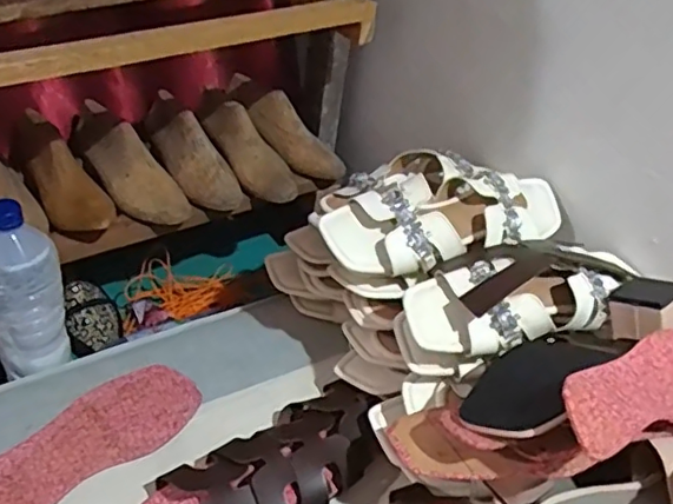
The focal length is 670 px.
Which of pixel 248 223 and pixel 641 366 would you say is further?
pixel 248 223

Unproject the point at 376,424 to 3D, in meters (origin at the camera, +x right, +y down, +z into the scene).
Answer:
(0.038, 0.166, 0.649)

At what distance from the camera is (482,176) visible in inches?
28.92

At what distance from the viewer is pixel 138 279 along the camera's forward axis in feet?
3.28

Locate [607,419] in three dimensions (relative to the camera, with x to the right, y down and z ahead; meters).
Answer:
(0.187, 0.116, 0.478)

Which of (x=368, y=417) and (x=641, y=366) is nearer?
(x=641, y=366)

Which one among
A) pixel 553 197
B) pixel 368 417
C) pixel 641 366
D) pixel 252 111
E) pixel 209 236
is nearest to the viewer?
pixel 641 366

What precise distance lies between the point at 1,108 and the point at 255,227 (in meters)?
0.45

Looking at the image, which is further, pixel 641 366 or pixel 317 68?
pixel 317 68

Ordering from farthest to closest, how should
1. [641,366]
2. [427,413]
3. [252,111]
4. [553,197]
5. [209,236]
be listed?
[209,236] > [252,111] > [553,197] > [427,413] > [641,366]

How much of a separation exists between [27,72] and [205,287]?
0.46 meters

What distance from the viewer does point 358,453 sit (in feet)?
2.18

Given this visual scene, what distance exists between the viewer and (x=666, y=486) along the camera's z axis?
21.31 inches

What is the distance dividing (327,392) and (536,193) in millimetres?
314

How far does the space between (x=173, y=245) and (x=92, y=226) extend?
35.8 centimetres

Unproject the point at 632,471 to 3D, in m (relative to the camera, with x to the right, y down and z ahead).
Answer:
(0.244, 0.182, 0.571)

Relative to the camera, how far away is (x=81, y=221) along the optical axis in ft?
2.51

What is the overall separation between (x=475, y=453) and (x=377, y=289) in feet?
0.61

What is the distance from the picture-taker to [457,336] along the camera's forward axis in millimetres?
593

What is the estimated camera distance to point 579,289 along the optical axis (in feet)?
2.08

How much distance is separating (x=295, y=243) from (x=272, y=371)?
14.8 centimetres

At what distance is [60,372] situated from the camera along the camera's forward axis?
2.328 ft

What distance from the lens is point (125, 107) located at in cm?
103.6
